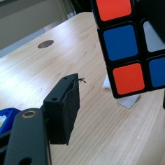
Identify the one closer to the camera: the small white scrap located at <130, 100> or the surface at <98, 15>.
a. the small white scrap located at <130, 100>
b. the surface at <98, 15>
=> b. the surface at <98, 15>
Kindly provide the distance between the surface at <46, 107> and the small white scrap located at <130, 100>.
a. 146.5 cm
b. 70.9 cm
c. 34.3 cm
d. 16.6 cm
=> d. 16.6 cm
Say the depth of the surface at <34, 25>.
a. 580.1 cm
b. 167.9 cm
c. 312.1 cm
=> b. 167.9 cm
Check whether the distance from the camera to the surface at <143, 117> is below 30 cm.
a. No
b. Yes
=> b. Yes
